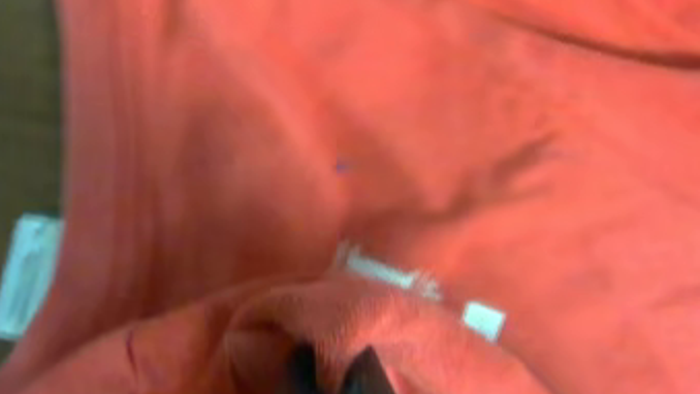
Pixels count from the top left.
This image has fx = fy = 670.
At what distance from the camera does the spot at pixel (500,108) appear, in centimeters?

24.8 centimeters

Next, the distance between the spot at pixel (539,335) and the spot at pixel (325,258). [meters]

0.083 meters

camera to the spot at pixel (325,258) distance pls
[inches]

8.5 inches

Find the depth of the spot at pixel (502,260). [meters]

0.240 meters

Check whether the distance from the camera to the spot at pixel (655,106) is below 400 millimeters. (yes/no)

Yes

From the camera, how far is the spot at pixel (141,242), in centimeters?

20.1 centimeters

